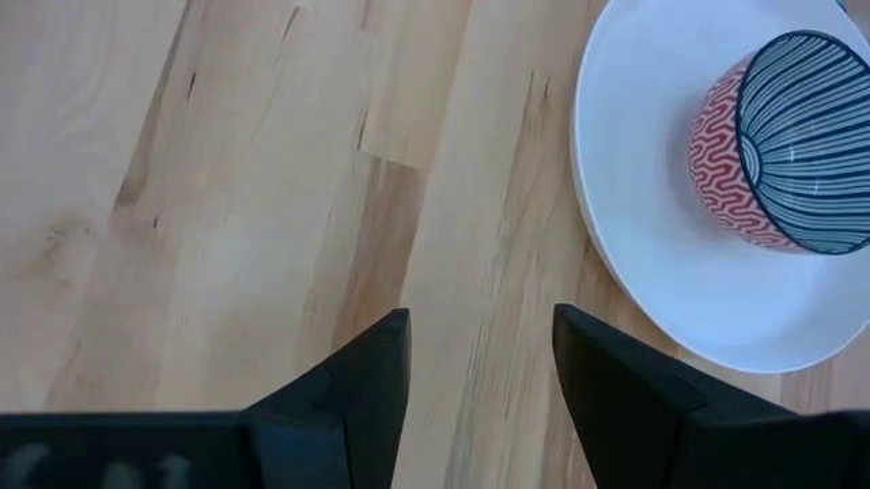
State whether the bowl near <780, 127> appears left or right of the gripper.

right

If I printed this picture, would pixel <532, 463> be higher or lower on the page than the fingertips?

lower

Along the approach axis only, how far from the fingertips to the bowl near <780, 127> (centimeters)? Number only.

18.8

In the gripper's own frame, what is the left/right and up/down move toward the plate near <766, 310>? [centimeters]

right: 20.2, down: 7.9

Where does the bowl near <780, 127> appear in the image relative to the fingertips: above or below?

above

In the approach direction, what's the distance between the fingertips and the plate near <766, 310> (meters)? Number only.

0.158

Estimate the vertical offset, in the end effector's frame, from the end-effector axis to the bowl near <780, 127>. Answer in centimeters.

up: 3.4

